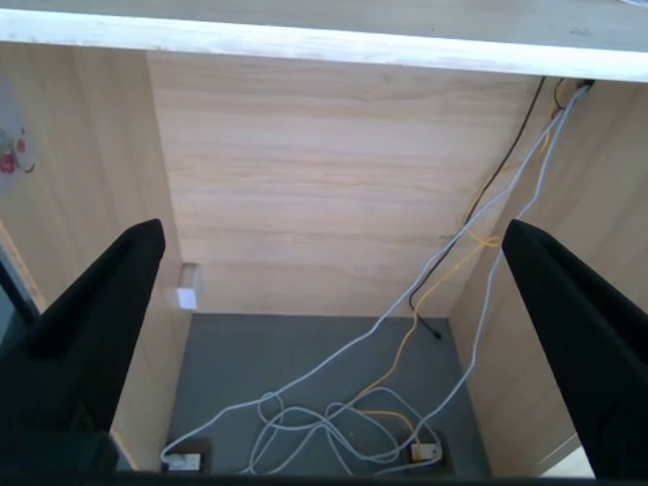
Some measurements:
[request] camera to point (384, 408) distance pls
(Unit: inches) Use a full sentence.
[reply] The depth of point (384, 408) is 44.0 in.
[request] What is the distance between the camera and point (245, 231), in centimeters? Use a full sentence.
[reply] Along the camera's viewing axis, point (245, 231) is 103.3 cm out.
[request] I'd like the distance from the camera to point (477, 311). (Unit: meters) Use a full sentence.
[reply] From where the picture was taken, point (477, 311) is about 1.140 m away.
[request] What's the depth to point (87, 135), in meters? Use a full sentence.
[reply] Point (87, 135) has a depth from the camera of 0.518 m.
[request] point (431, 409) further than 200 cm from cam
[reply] no
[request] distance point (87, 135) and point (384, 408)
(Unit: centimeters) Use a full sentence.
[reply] Point (87, 135) and point (384, 408) sit about 91.5 cm from each other.
